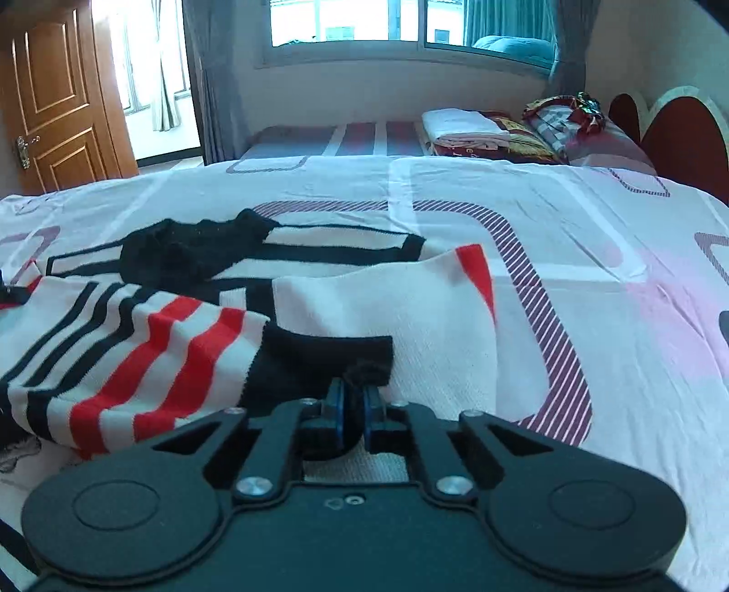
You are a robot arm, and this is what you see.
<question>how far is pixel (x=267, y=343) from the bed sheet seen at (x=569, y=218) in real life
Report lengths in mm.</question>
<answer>~328 mm</answer>
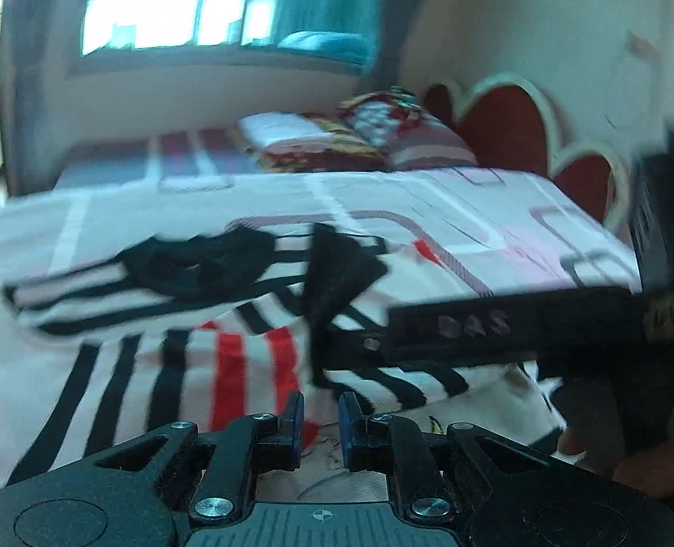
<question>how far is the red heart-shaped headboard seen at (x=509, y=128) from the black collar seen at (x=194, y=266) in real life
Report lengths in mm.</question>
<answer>~1813 mm</answer>
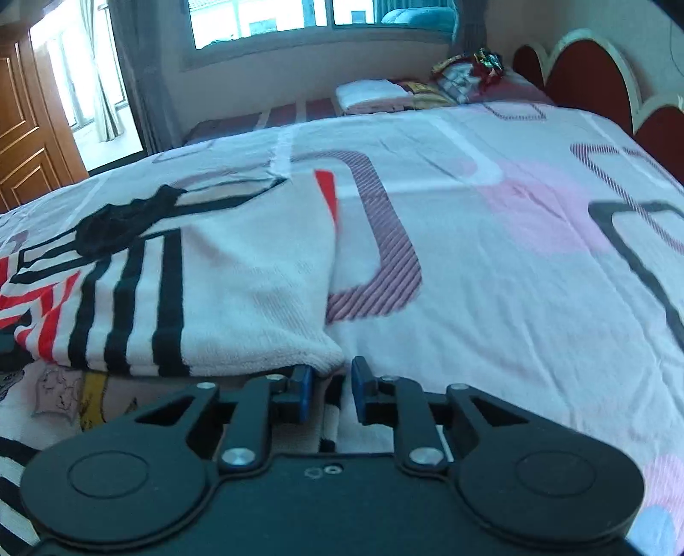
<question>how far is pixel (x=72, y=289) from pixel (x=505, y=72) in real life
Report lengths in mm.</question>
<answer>~1687 mm</answer>
